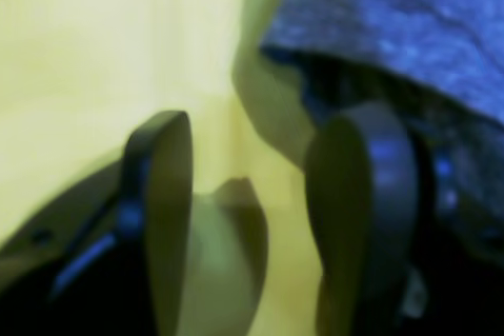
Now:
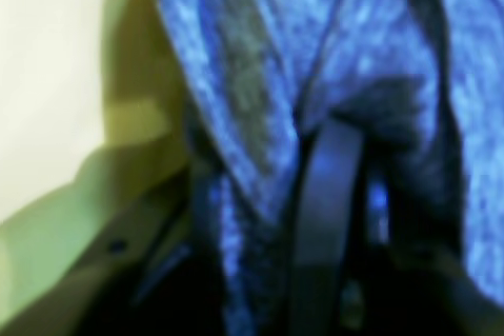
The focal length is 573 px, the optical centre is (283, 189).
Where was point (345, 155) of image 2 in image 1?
moved
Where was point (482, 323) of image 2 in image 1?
on the gripper
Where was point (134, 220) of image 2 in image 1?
on the gripper
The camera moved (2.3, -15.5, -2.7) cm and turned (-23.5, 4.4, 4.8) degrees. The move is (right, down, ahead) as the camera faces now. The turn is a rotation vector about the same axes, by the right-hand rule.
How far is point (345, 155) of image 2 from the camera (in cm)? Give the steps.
In image 1: it moved, so can't triangulate
Depth ~ 9.1 cm
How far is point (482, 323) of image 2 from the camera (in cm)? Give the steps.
In image 1: it moves with the camera, so can't triangulate
Depth ~ 7.0 cm
